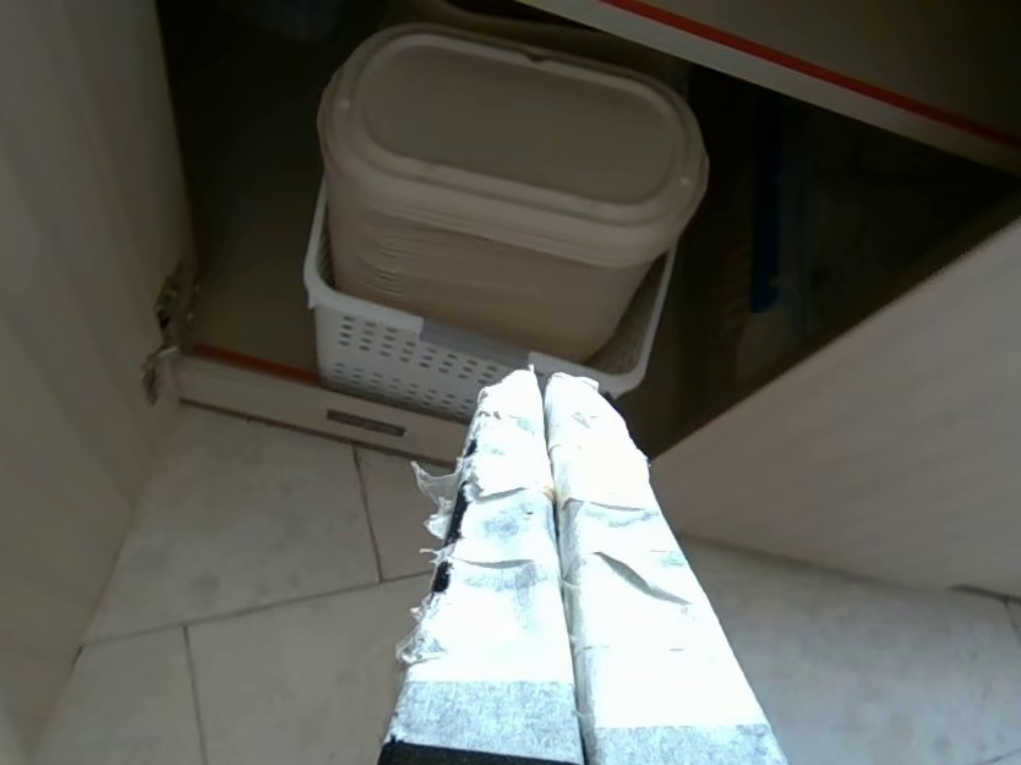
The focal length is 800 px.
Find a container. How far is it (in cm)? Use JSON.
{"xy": [514, 154], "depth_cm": 46.3}
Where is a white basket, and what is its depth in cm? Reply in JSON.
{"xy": [400, 359], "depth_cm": 62.7}
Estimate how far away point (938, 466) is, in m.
0.548
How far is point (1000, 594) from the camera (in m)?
0.903
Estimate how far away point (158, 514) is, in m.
0.727
